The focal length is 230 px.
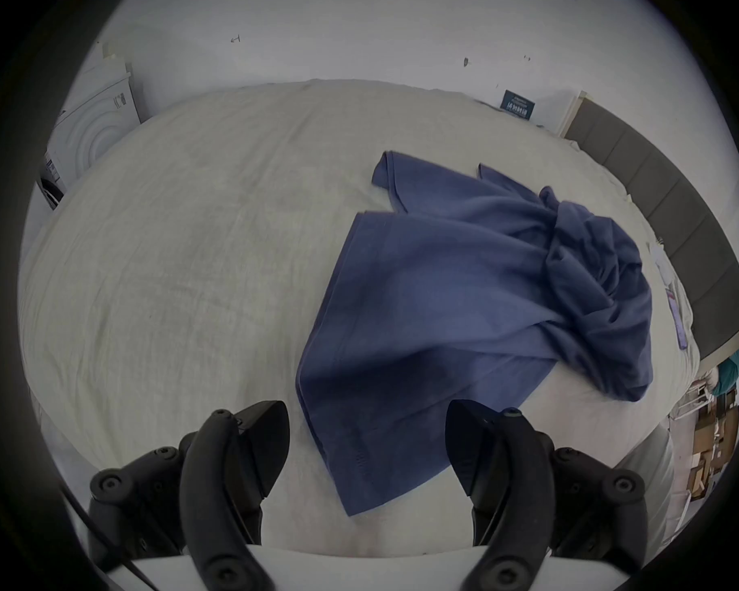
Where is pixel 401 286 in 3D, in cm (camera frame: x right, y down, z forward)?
(2.2, -0.6, 15.4)

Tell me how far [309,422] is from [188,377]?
84 millimetres

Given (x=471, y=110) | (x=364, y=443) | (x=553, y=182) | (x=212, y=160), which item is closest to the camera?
(x=364, y=443)

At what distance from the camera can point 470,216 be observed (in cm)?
19.2

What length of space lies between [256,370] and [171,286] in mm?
105

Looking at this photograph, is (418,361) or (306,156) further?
(306,156)

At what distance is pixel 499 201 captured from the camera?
0.626ft

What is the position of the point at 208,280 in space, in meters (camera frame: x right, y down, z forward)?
(-0.120, -0.012, 0.144)

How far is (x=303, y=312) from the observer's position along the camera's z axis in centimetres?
14.1

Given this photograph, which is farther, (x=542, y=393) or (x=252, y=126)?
(x=252, y=126)

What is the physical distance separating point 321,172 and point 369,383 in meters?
0.205

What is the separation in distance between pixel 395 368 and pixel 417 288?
5.6 cm

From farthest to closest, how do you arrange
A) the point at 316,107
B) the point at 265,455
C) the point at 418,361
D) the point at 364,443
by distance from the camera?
the point at 316,107
the point at 418,361
the point at 364,443
the point at 265,455

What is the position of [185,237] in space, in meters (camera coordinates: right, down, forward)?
(-0.167, -0.054, 0.160)

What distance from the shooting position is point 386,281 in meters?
0.155

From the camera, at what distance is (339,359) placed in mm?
130

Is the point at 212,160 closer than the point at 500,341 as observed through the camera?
No

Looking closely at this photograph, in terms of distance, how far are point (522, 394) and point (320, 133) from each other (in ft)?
1.234

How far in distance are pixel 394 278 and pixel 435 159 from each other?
203 mm

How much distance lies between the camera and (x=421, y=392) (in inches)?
5.32

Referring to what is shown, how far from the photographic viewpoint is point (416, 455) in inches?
4.67

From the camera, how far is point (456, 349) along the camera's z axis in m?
0.148

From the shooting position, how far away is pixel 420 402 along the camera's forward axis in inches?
5.22
